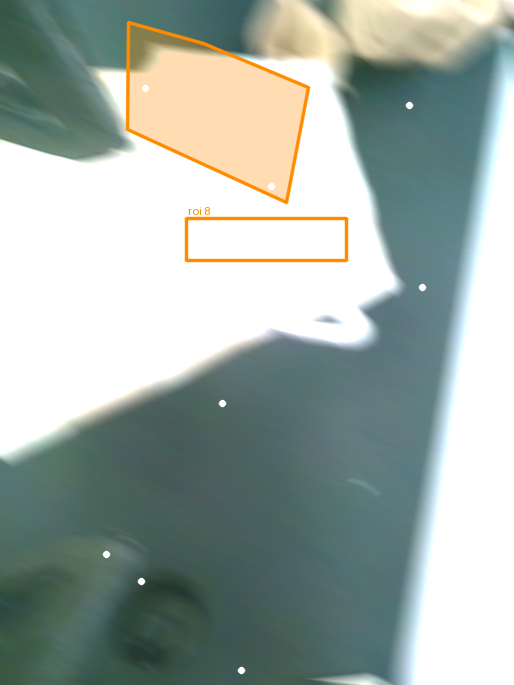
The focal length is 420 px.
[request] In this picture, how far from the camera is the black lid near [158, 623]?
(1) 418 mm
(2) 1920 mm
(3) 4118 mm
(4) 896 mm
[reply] 1
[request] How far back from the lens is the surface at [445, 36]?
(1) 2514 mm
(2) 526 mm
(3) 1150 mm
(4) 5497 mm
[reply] 2
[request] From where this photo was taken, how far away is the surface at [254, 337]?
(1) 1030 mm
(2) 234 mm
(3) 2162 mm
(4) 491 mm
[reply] 4
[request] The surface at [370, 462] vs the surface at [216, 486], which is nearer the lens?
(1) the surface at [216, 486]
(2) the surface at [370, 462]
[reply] 1
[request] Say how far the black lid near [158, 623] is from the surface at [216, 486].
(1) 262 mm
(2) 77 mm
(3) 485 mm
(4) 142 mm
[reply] 4
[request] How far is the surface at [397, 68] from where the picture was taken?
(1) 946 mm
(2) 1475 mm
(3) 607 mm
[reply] 3
